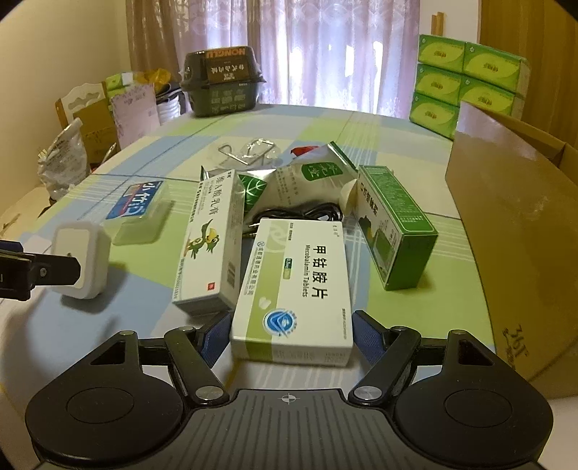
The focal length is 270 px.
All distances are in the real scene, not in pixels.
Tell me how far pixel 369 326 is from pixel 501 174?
0.613 feet

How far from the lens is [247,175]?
9.81 inches

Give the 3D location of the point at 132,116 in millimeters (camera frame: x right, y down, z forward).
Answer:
(-722, -623, 997)

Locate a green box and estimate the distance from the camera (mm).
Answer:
(394, 224), 178 mm

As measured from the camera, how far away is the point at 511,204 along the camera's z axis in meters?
0.155

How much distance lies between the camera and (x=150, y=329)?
0.171 meters

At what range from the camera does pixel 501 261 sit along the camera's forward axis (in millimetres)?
166

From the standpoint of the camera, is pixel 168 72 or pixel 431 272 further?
pixel 168 72

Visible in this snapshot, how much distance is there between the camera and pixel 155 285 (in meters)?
0.203

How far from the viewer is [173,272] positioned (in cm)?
21.6

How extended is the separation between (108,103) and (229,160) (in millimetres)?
1009

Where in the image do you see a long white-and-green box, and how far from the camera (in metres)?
[213, 242], 0.181 metres

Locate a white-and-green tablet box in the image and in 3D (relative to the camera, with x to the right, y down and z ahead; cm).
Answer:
(294, 286), at (0.4, 2.3, 17.2)

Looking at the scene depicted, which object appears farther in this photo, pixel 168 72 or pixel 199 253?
pixel 168 72

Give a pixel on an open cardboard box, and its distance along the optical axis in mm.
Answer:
(506,217), 163 mm

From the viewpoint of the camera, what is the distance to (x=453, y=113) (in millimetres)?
458

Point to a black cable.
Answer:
[307,213]

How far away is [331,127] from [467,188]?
33.3cm

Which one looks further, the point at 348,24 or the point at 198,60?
the point at 348,24

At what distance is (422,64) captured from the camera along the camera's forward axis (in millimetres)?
469

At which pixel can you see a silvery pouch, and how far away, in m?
(307,177), 0.260 m

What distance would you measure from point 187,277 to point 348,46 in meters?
1.485

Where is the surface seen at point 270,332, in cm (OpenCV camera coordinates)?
(-1.0, 4.6, 14.7)
